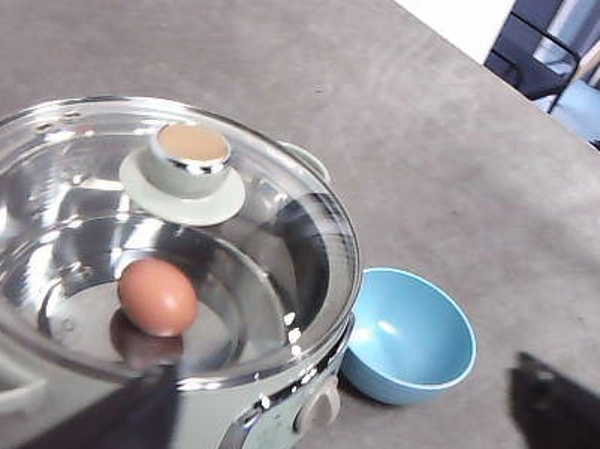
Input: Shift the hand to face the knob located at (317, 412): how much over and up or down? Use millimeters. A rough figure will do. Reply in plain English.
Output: 18mm to the left and 165mm down, roughly.
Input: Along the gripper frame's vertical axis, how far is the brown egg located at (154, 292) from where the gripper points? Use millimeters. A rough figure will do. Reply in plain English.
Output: The gripper should go 109mm down.
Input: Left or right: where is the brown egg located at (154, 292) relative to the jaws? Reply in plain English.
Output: Left, I think.
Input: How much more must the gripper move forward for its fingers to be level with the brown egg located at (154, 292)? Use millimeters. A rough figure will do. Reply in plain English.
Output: 274mm or so.
